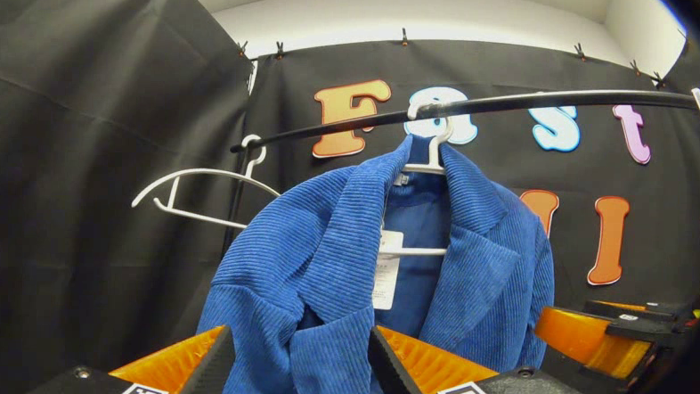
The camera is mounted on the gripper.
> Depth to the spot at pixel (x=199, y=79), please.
30.1in
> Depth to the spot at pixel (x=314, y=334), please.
8.7in
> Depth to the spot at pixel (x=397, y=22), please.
55.9in
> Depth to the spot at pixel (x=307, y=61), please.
40.1in
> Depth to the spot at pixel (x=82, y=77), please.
13.9in
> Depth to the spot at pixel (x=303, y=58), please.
40.5in
